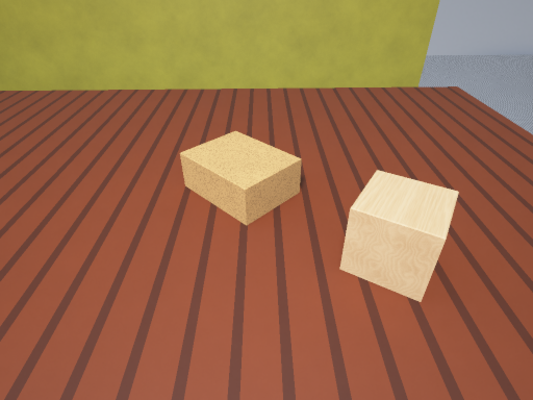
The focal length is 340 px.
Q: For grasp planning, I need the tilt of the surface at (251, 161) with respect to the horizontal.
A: roughly 0 deg
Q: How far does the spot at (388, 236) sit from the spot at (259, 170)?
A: roughly 0.126 m
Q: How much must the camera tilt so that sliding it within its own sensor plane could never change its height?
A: roughly 55 deg
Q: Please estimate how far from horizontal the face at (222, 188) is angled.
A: roughly 90 deg
